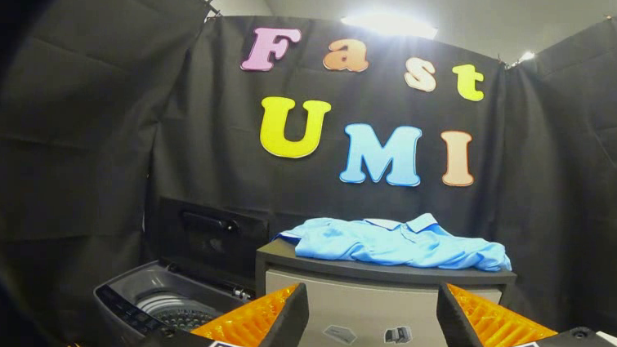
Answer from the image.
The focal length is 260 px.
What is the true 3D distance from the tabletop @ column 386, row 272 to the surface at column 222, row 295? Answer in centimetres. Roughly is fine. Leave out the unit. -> 45
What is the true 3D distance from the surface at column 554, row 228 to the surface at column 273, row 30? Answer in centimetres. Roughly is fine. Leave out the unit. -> 167
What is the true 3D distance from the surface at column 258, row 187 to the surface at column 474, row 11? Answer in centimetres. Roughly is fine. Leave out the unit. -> 243
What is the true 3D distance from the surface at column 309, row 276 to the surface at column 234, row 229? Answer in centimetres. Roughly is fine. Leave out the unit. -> 31
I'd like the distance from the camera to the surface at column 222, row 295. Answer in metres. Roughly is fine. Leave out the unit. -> 0.55
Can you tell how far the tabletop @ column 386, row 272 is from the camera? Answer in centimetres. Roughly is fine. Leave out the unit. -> 30
